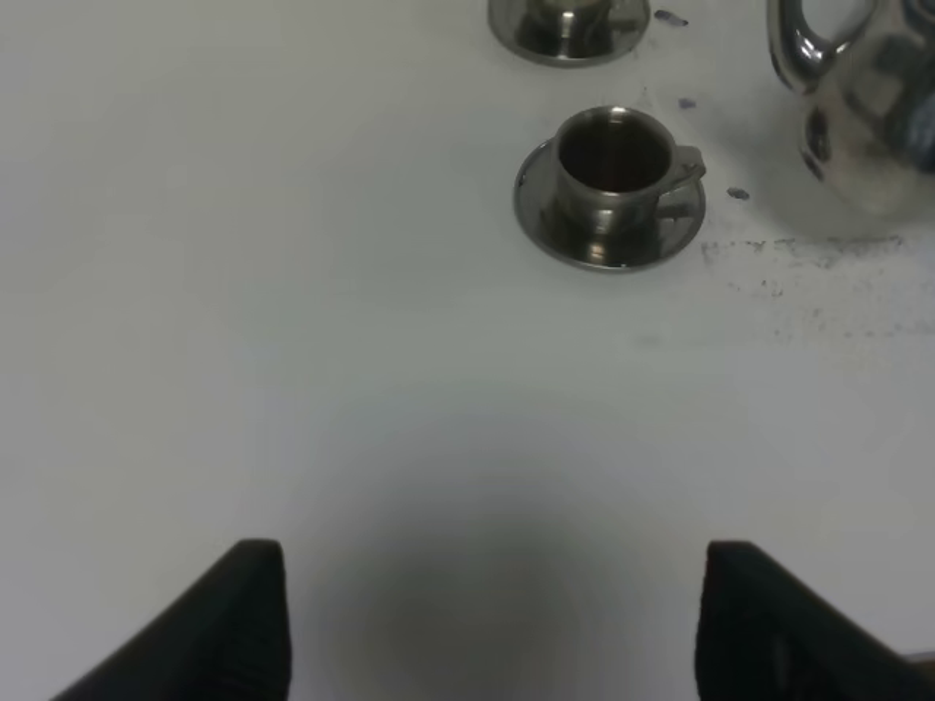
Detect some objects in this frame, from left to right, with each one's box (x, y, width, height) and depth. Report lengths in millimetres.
- metal saucer: [514, 140, 192, 133], 441 mm
- metal cup: [516, 107, 190, 163], 441 mm
- silver metal teapot: [768, 0, 167, 215], 359 mm

